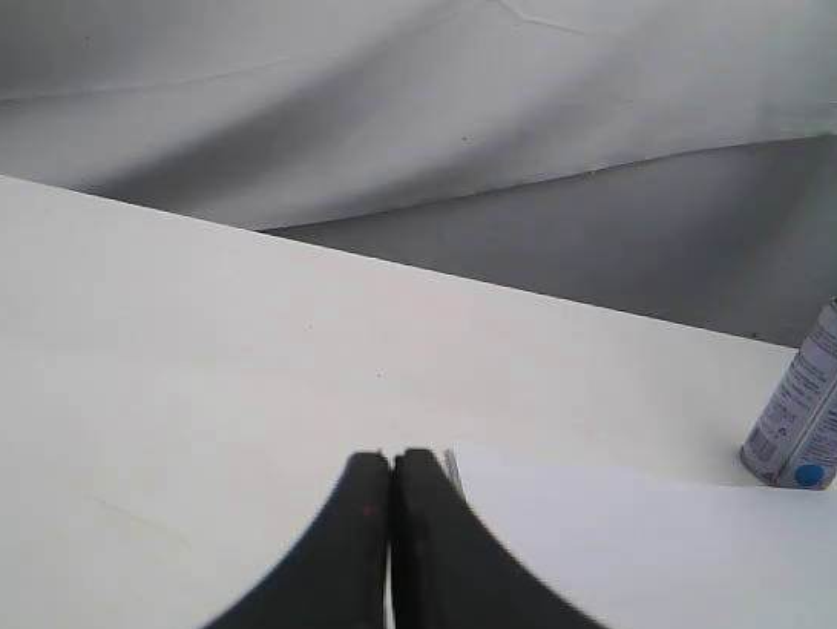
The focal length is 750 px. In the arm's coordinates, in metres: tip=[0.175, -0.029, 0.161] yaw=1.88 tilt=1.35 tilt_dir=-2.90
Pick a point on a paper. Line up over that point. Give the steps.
Paper: pixel (664, 583)
Spot straight below the gripper: below the image
Gap right in the image ≈ 0.212 m
Gap up in the image ≈ 0.188 m
Image right, in the arm's axes = (cos(yaw), sin(yaw)) = (cos(1.88), sin(1.88)) = (-0.304, 0.953)
Image up, in the arm's axes = (-sin(yaw), cos(yaw)) = (-0.953, -0.304)
Move = gap right × image right + gap up × image up = 0.212 × (-0.304, 0.953) + 0.188 × (-0.953, -0.304) = (-0.244, 0.145) m
New position = tip + move = (0.175, -0.029) + (-0.244, 0.145) = (-0.069, 0.116) m
Length of the move = √((-0.244)² + 0.145²) = 0.284 m
Already lined up (within 0.02 m)? 0.284 ≥ 0.02, so no
